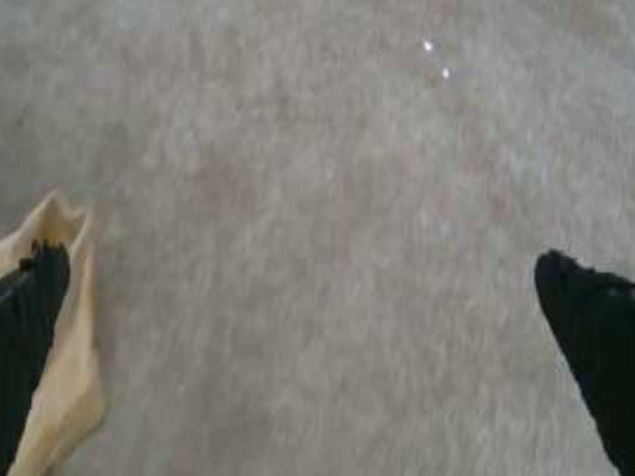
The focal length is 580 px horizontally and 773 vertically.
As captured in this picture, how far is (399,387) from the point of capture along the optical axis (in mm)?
319

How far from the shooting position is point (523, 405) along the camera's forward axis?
332 millimetres

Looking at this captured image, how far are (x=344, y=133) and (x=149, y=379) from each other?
197 millimetres

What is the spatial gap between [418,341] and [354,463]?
0.073 m

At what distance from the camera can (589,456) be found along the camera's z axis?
32.5 cm

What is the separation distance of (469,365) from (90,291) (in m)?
0.214

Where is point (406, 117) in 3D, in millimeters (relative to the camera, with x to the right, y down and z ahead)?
(65, -66, 437)

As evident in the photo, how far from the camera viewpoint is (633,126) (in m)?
0.504

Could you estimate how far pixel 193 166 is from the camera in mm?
366

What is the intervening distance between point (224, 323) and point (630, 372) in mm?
233

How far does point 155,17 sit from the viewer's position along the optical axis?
1.429 ft

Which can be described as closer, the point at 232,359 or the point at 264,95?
the point at 232,359

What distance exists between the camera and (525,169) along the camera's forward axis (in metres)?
0.438

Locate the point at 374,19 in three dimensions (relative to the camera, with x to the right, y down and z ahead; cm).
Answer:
(4.7, -13.7, 49.6)

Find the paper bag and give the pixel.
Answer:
(43, 398)

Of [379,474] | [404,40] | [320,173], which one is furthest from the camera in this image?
[404,40]

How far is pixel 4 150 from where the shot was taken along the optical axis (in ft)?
1.106

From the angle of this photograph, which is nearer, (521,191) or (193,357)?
(193,357)
